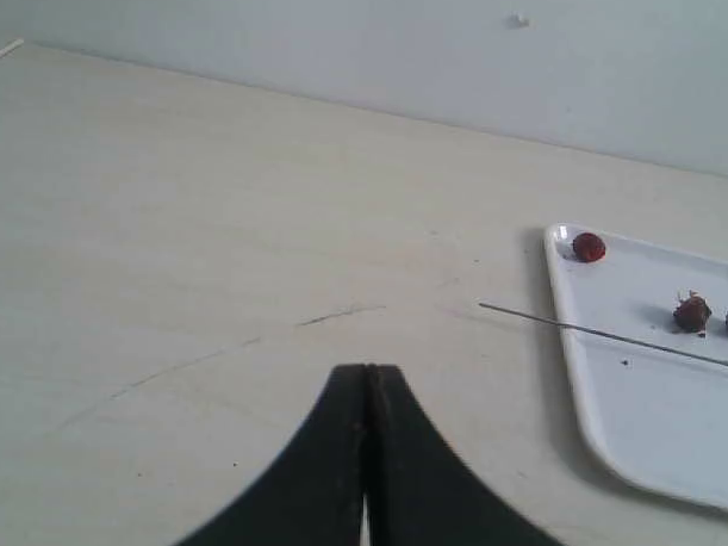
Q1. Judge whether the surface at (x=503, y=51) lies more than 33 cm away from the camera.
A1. yes

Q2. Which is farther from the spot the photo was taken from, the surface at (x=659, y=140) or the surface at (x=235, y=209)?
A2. the surface at (x=659, y=140)

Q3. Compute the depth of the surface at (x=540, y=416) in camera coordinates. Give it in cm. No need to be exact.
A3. 35 cm

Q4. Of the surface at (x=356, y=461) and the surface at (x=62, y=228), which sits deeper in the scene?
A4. the surface at (x=62, y=228)

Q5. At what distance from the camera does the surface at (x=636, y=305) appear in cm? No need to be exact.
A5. 46 cm

